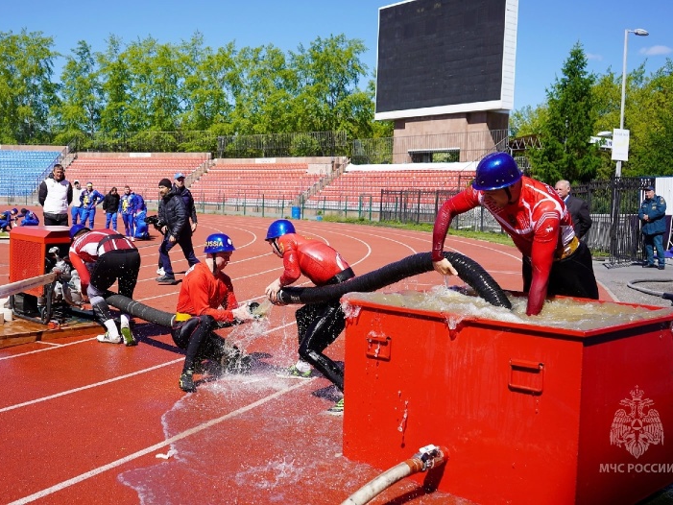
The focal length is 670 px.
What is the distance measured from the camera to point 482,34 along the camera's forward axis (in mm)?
36111

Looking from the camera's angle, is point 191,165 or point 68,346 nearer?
point 68,346

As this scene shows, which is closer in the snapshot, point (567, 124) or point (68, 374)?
point (68, 374)

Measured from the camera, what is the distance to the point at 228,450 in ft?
15.2

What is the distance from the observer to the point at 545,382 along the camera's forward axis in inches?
130

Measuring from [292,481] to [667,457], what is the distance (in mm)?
2233

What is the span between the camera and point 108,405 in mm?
5611

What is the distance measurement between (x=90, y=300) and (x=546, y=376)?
19.6 ft

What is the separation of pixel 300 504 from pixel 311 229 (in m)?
26.5

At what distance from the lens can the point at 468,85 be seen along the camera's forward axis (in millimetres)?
37574

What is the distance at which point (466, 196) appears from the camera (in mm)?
4642

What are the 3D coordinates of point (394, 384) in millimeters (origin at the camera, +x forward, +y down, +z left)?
(4025, 795, -347)

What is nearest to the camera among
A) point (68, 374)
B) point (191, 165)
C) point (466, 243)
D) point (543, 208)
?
point (543, 208)

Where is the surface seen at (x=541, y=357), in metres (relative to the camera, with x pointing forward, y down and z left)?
(3.31, 0.52, -1.01)

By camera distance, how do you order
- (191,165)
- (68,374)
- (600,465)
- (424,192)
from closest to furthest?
(600,465) → (68,374) → (424,192) → (191,165)

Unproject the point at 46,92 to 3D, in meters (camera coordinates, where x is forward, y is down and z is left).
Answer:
(76.30, -18.40, 33.37)

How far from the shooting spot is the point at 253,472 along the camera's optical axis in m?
4.25

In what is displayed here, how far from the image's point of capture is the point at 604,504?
3.49 metres

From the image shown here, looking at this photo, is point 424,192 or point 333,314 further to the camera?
point 424,192

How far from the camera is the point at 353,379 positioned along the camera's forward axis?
168 inches

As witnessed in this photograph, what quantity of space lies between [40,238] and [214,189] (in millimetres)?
40853

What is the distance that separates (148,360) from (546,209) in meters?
4.70

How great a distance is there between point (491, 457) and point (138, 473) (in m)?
2.23
